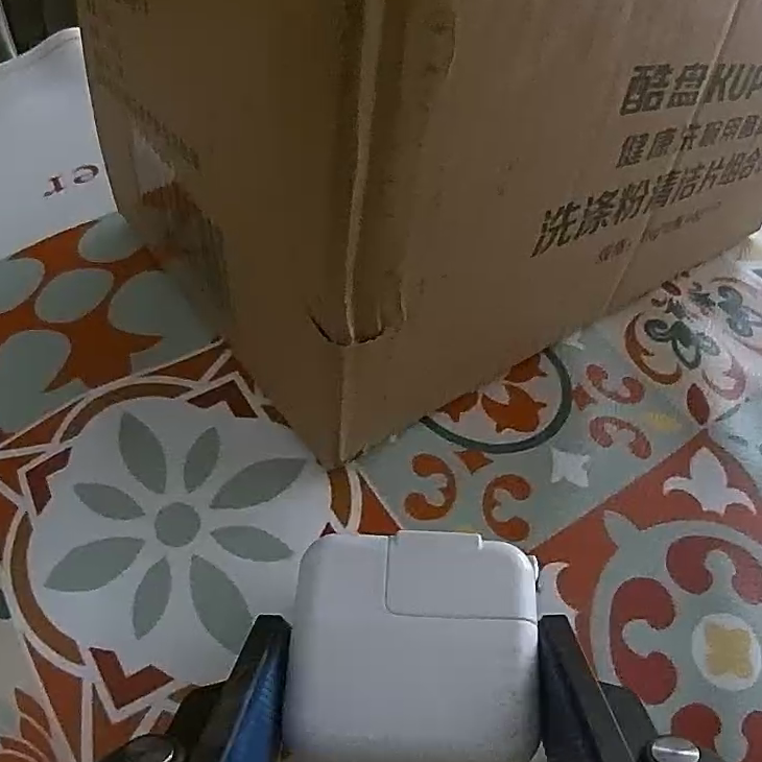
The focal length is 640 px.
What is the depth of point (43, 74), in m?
0.31
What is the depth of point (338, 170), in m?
0.09
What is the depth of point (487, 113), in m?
0.09
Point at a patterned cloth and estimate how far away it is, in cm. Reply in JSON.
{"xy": [20, 517], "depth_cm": 14.2}
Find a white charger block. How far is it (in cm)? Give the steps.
Position in the image: (414, 635)
Edges: (289, 656), (536, 656)
Size in pixels = 536 - 289 = 247 px
Actual size ≈ 4.2 cm
Distance = focal length * actual size / size in pixels = 640 * 4.2 / 247 = 10.9 cm
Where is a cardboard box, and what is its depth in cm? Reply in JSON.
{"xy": [449, 55], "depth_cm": 7.8}
